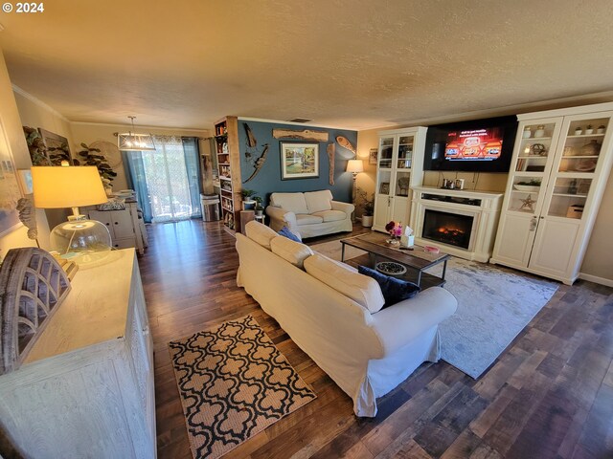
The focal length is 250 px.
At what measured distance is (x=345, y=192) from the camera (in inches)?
264

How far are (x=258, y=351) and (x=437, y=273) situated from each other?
2.72 meters

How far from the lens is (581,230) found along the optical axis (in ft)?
10.2

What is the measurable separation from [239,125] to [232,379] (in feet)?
14.3

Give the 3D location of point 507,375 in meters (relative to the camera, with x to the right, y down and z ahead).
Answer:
(1.51, 1.10, 1.91)

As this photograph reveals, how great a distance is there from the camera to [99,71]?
225 centimetres

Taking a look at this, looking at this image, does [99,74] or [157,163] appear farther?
[157,163]

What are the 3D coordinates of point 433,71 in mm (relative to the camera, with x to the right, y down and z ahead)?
(1136, -1419, 2268)

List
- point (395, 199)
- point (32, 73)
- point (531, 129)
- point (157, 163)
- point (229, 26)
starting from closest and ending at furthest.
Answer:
1. point (229, 26)
2. point (32, 73)
3. point (531, 129)
4. point (395, 199)
5. point (157, 163)

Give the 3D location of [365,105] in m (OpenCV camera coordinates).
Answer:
(0.84, -1.78, 3.63)

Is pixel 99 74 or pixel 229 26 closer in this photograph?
pixel 229 26

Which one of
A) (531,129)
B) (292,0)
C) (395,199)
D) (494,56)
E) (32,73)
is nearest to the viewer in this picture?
(292,0)

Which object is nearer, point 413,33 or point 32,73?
point 413,33

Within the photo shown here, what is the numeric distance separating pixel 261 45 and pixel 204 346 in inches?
94.1

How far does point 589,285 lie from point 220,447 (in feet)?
14.8

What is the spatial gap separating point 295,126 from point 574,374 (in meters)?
5.39

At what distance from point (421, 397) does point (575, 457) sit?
77 centimetres

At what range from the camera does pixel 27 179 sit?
1.64m

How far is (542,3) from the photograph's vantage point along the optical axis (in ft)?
4.20

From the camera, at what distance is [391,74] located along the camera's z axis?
2.33 m

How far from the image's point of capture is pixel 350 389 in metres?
1.68

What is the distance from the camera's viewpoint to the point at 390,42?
1.72 m

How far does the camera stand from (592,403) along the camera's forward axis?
1705 mm
